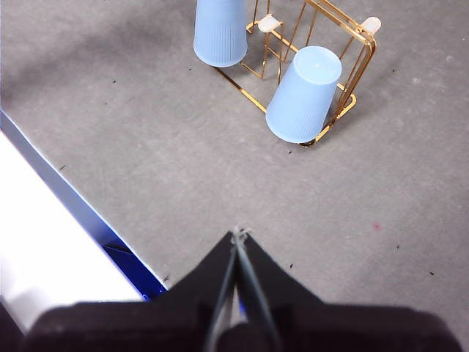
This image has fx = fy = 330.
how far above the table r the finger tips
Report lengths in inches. about 12.5 inches
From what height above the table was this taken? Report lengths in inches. about 17.4 inches
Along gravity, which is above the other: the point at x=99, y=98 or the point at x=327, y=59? the point at x=327, y=59
